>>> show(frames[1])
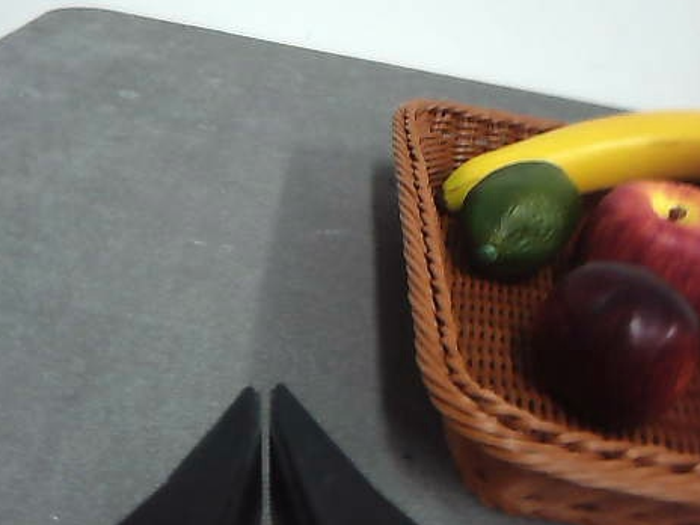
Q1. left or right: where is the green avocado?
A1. right

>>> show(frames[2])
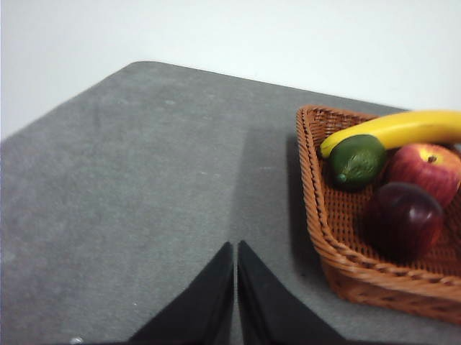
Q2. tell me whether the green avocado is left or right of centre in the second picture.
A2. right

